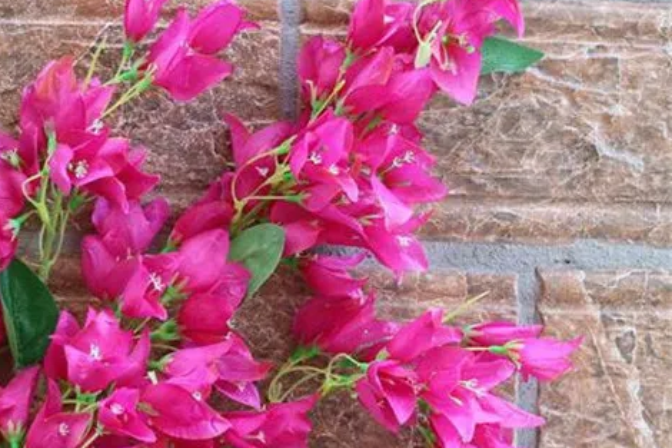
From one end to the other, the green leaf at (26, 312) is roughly 0.08 metres.
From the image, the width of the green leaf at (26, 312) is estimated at 0.04 metres.
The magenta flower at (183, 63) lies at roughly 1.27 metres from the camera.
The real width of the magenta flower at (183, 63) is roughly 0.05 metres.
